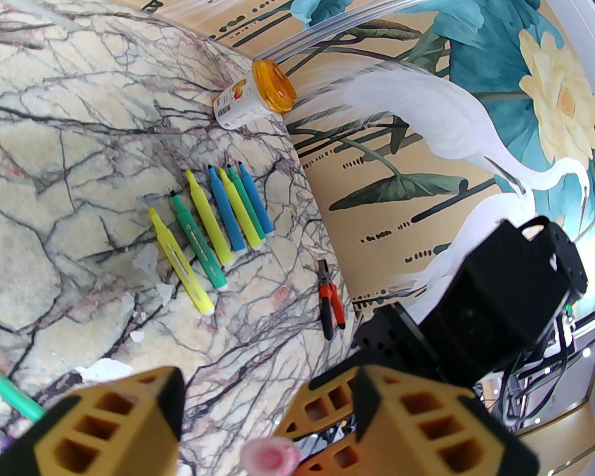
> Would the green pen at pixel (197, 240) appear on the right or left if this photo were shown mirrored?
right
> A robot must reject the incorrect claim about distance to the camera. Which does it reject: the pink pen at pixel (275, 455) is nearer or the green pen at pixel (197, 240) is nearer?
the green pen is nearer
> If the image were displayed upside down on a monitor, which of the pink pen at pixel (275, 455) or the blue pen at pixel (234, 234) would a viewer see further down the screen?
the blue pen
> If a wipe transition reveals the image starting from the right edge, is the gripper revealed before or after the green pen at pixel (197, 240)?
before
